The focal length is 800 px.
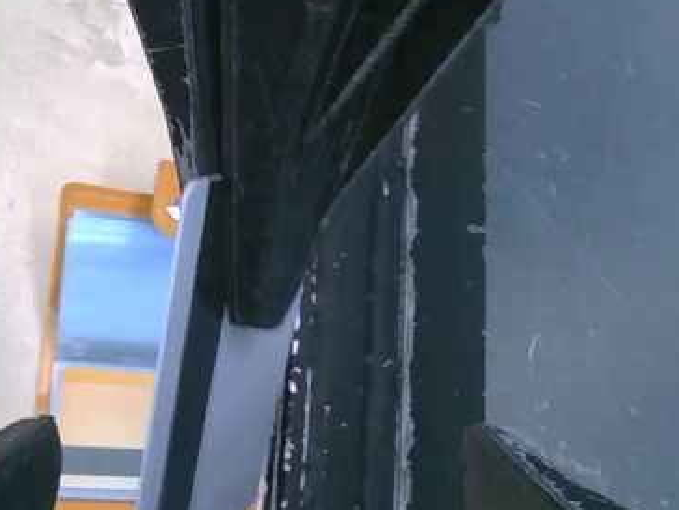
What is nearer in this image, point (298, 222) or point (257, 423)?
point (298, 222)

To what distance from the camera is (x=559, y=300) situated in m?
0.474

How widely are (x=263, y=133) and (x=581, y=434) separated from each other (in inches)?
15.07

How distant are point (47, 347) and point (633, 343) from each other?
1.097 feet

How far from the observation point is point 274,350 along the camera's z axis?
162 millimetres

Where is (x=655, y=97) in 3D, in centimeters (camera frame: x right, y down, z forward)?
(21.2, -10.5, 55.8)

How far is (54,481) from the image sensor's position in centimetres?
14.0

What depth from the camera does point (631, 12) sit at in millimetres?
575

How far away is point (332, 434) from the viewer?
0.399 metres

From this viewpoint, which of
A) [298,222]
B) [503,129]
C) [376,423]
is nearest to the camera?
[298,222]

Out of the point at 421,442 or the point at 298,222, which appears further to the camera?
the point at 421,442

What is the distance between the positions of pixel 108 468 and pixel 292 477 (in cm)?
8.9

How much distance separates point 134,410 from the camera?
361 mm

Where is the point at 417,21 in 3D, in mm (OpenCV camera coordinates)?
(13, -40, 143)

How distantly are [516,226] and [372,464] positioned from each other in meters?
0.169

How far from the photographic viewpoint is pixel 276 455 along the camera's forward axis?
0.391 m

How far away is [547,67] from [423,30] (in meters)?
0.410

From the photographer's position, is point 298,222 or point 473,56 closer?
point 298,222

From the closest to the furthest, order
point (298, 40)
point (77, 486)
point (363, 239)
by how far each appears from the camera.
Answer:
point (298, 40) < point (77, 486) < point (363, 239)

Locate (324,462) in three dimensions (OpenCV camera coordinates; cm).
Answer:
(-0.8, 10.4, 39.3)

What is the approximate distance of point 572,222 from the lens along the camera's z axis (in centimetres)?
49.5

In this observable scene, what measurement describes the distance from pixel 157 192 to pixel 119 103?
3.67 inches

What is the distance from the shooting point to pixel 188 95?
4.73 inches
